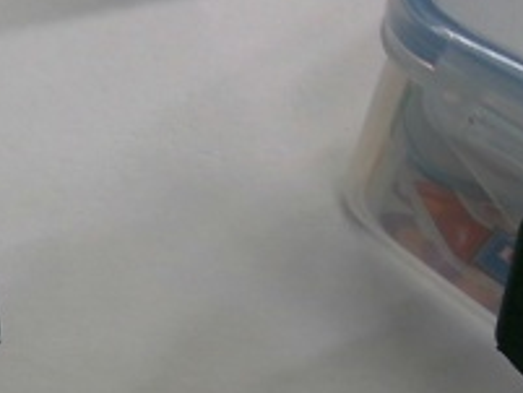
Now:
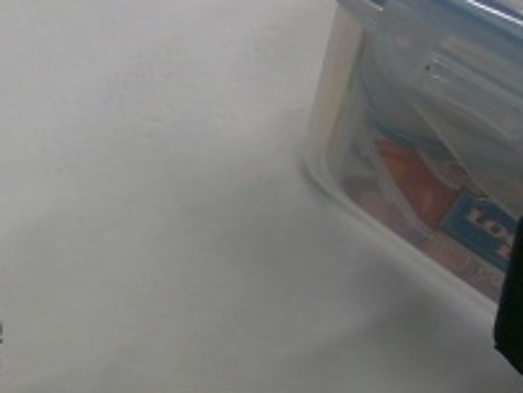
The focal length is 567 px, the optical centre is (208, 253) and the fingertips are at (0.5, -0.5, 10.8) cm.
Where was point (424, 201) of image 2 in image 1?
[459, 238]
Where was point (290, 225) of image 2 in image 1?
[326, 254]
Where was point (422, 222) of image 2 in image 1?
[456, 257]
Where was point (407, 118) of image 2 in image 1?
[448, 162]
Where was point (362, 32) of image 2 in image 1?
[408, 82]
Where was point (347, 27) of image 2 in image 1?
[393, 77]
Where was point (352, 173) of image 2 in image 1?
[391, 209]
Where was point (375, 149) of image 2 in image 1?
[415, 189]
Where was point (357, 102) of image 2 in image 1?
[399, 145]
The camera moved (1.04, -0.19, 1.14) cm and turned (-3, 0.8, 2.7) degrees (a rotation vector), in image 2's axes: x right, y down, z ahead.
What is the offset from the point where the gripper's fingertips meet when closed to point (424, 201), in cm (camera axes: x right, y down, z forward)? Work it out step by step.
In image 1: (459, 238)
Lens distortion: small
Without the rotation = (459, 238) rotated by (3, -0.8, -2.7) degrees = (449, 197)
Disparity in x = 449 - 424 = 25 px
Pixels from centre = 449 - 208 = 241 px
Depth = (focal length * move right - pixels from centre * move ahead) / disparity = (567 * 1.04 - 241 * 1.14) / 25 = (589.68 - 274.74) / 25 = 314.94 / 25 = 12.6 cm
Right of the camera = (x - centre x) * depth / focal length = (424 - 208) * 12.6 / 567 = 4.8 cm
Down from the camera = (y - centre y) * depth / focal length = (201 - 253) * 12.6 / 567 = -1.2 cm
Offset = (right, down, depth) - fingertips = (4.8, -1.2, 12.6) - (0.5, -0.5, 10.8) = (4.3, -0.7, 1.8) cm
Between the fingers? no
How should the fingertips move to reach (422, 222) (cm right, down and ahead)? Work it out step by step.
In image 1: (456, 257)
Lens distortion: small
Without the rotation = (456, 257) rotated by (3, -0.8, -2.7) degrees = (446, 216)
Disparity in x = 446 - 422 = 24 px
Pixels from centre = 446 - 208 = 238 px
Depth = (focal length * move right - pixels from centre * move ahead) / disparity = (567 * 1.04 - 238 * 1.14) / 24 = (589.68 - 271.32) / 24 = 318.36 / 24 = 13.3 cm
Right of the camera = (x - centre x) * depth / focal length = (422 - 208) * 13.3 / 567 = 5.0 cm
Down from the camera = (y - centre y) * depth / focal length = (222 - 253) * 13.3 / 567 = -0.7 cm
Offset = (right, down, depth) - fingertips = (5.0, -0.7, 13.3) - (0.5, -0.5, 10.8) = (4.5, -0.2, 2.5) cm
Between the fingers? no
